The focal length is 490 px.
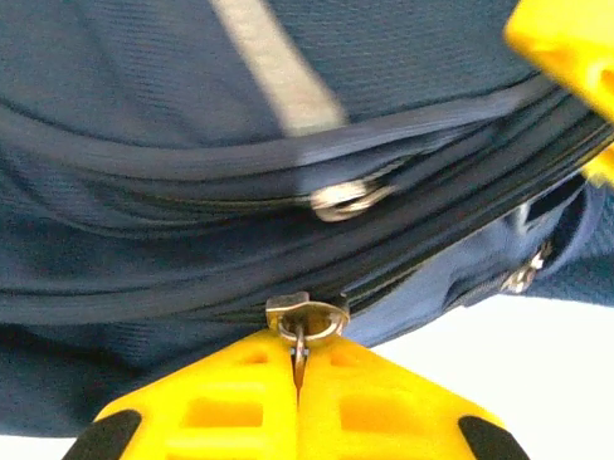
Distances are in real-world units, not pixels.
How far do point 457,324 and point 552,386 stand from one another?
5.8 centimetres

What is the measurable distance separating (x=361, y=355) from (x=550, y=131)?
5.9cm

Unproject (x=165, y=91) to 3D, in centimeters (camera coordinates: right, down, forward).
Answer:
(-2.6, -2.5, 8.8)

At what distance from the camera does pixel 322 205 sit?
0.091 meters

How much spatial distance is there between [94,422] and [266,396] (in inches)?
0.89

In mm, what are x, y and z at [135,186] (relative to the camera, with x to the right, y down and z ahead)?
(-31, -8, 87)

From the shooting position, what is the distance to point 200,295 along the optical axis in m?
0.097

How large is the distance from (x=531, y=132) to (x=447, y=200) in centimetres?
2.2

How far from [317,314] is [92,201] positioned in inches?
1.86

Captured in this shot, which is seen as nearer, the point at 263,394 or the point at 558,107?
the point at 263,394

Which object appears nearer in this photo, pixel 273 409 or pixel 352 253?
pixel 273 409

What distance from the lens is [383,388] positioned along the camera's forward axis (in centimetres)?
7.3

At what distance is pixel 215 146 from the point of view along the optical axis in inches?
3.38

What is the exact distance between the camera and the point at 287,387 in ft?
0.236

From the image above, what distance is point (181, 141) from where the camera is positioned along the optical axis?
86 millimetres

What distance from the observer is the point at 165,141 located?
8.6 centimetres

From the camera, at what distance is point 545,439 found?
22.9cm

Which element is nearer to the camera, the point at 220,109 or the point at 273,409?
the point at 273,409

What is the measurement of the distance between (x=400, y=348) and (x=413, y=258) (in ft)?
0.404

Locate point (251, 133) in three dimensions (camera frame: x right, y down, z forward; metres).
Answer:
(-0.010, -0.017, 0.087)

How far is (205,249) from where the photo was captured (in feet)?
0.316
